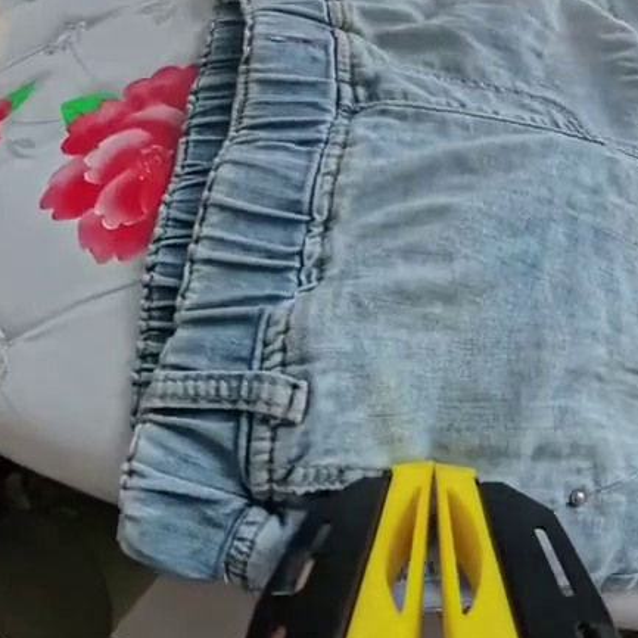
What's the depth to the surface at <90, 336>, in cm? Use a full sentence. In camera coordinates, the surface at <90, 336> has a depth of 17.6 centimeters.
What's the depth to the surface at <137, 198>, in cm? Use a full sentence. In camera coordinates, the surface at <137, 198> has a depth of 19.5 centimeters.
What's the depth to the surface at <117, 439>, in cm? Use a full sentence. In camera coordinates, the surface at <117, 439> has a depth of 16.8 centimeters.
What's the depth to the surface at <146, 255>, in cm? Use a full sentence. In camera coordinates, the surface at <146, 255> has a depth of 18.5 centimeters.
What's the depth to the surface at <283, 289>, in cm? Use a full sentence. In camera coordinates, the surface at <283, 289> has a depth of 17.4 centimeters.
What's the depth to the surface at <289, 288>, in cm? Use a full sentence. In camera coordinates, the surface at <289, 288> has a depth of 17.4 centimeters.
